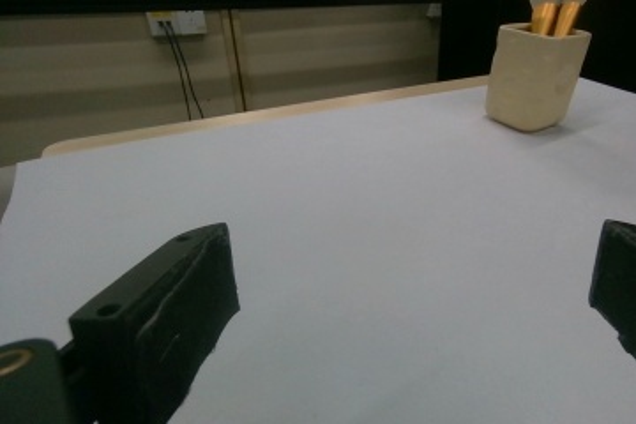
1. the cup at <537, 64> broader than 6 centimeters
Yes
